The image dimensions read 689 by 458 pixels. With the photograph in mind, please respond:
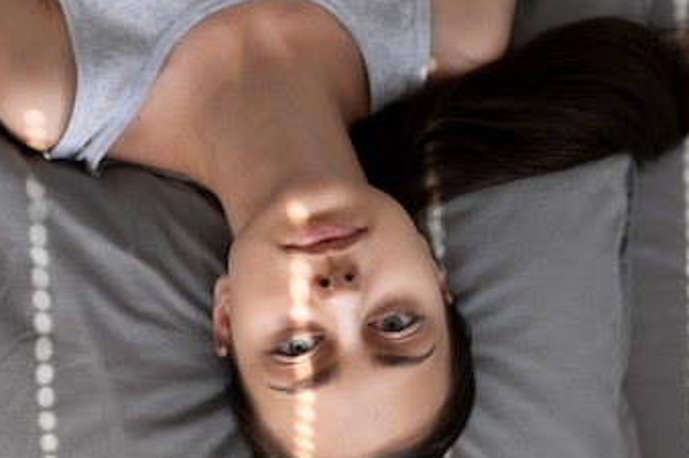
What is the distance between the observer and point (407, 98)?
1379mm

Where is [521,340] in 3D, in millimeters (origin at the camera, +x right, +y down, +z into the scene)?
(180, 114, 1302)

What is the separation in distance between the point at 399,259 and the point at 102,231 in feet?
1.14

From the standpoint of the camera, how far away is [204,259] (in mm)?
1301

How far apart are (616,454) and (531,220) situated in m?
0.26

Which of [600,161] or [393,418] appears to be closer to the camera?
[393,418]

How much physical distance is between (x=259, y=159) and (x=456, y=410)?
303 mm

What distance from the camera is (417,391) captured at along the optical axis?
114cm

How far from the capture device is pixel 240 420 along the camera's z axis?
1223mm

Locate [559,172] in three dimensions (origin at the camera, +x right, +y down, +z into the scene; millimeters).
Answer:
(224, -59, 1340)

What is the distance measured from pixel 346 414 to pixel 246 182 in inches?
9.5

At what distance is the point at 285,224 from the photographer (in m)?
1.10

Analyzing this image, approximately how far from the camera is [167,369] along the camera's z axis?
1.27 m

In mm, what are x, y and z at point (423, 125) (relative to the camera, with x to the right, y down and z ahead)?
(82, -108, 1336)

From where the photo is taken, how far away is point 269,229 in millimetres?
1101

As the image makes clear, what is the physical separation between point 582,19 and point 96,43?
0.52 m

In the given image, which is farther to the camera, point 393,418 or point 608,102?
point 608,102

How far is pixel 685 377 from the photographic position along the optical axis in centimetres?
142

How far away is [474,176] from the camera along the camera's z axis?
4.37 ft

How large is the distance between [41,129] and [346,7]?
1.10 feet
